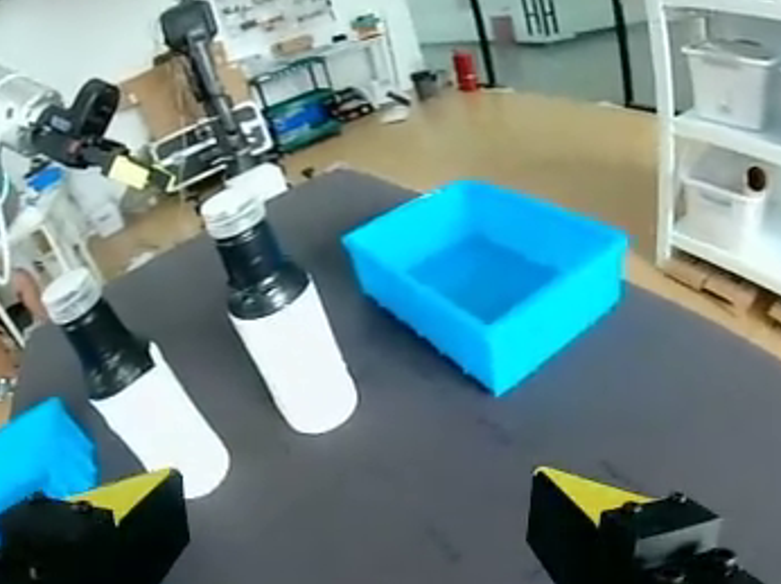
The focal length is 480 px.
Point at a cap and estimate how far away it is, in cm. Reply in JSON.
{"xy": [231, 213], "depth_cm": 27.7}
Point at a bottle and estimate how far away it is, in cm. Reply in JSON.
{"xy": [276, 312], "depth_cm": 30.8}
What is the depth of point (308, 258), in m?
0.62
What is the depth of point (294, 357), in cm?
33.0
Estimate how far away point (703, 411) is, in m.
0.28
